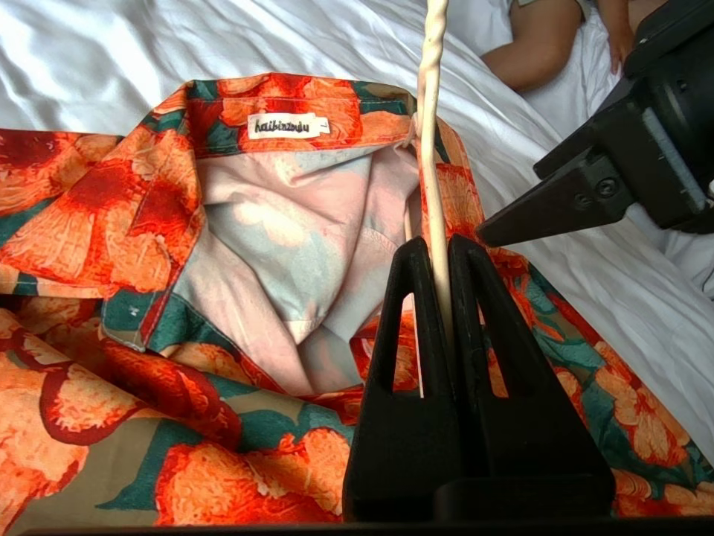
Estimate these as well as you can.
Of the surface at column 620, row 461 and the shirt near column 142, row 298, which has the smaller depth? The shirt near column 142, row 298
